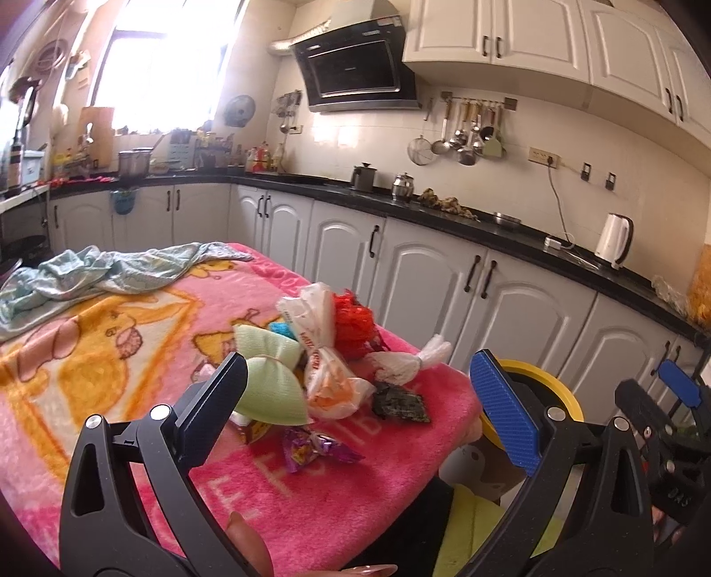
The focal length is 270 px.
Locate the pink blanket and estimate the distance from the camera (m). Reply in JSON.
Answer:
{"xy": [311, 502], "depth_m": 0.181}

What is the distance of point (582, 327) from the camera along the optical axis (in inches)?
24.55

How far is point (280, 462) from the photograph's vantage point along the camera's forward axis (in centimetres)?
21.5

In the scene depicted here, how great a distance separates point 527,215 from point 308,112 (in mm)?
1752

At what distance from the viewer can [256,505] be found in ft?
0.54

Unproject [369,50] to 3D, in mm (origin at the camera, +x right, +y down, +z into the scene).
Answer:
(80, -1326, 1147)

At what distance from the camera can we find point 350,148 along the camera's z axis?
5.529ft

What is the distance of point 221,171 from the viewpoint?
1.76m

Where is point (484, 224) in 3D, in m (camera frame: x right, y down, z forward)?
(0.547, -0.247, 1.054)

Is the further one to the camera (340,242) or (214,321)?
(340,242)

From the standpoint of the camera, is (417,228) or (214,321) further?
(417,228)

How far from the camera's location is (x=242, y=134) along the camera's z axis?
199.7cm

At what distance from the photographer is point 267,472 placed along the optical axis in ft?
0.66

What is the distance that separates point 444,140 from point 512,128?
1.286ft

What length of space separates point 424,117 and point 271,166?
1.26 m

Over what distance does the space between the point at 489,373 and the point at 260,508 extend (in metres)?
0.22

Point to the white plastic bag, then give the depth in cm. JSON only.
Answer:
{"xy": [318, 337], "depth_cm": 32.2}

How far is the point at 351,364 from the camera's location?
388mm

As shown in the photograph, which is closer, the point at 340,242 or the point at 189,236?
the point at 340,242
